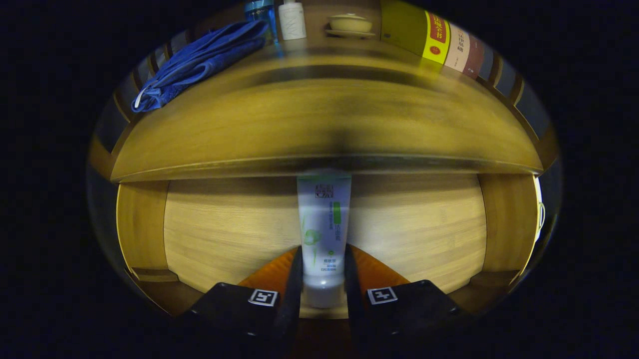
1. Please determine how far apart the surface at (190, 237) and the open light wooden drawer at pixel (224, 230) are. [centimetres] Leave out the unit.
7.6
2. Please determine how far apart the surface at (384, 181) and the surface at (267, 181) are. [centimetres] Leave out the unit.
12.8
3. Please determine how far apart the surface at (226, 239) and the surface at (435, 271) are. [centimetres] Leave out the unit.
26.4
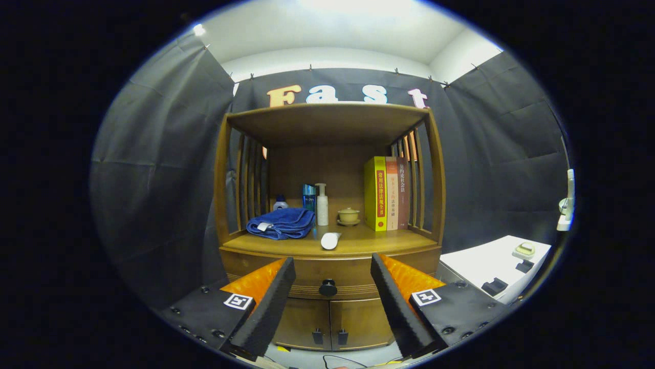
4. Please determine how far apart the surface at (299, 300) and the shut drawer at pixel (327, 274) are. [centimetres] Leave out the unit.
10.9
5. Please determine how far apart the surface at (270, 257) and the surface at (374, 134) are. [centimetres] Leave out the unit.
56.0
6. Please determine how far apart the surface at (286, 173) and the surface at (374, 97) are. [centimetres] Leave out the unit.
104.7
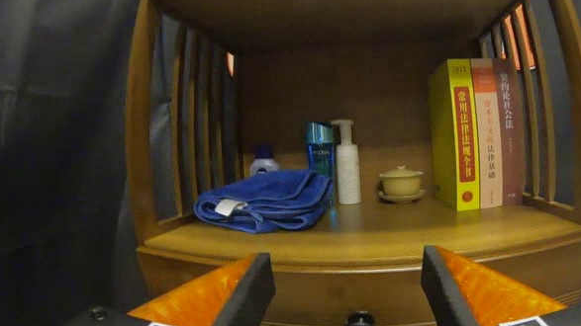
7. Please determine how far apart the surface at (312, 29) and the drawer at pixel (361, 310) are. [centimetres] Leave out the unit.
54.1
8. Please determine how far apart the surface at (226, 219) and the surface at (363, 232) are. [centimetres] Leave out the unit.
20.0
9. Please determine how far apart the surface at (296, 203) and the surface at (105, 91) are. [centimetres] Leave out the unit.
80.3
